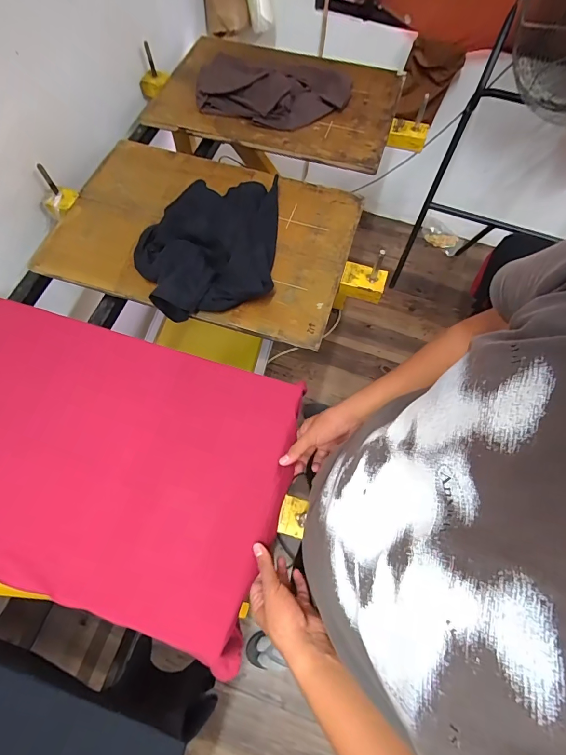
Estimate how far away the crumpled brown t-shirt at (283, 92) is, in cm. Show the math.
Edges: (196, 84), (346, 105)
Actual size ≈ 37.6 cm
Size in pixels = √((346 - 196)² + (105 - 84)²) = 151 px
Focal length ≈ 370 px
Depth = focal length × actual size / size in pixels = 370 × 37.6 / 151 = 92.1 cm
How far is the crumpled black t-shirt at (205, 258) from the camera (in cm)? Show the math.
Edges: (196, 180), (196, 315)
Actual size ≈ 26.3 cm
Size in pixels = 315 - 180 = 135 px
Depth = focal length × actual size / size in pixels = 370 × 26.3 / 135 = 72.1 cm
